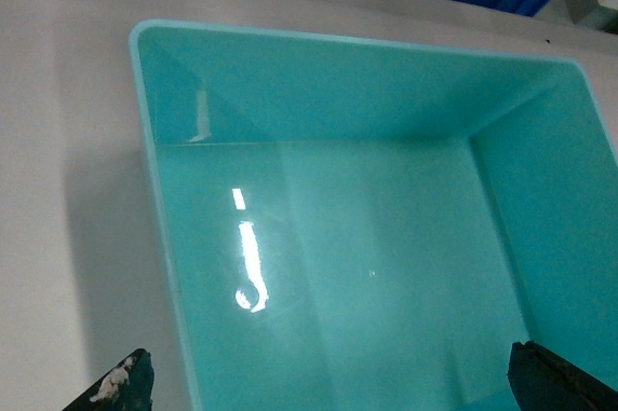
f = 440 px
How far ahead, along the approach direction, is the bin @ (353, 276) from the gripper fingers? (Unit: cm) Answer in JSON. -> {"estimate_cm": 19.0}
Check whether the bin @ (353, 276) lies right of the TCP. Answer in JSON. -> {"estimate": true}
